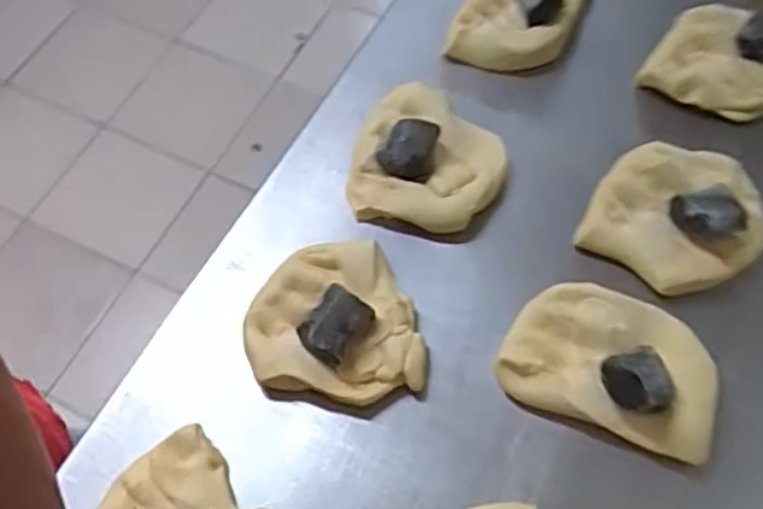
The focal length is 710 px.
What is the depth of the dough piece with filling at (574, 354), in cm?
53.3
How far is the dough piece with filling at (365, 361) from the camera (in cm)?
55.5
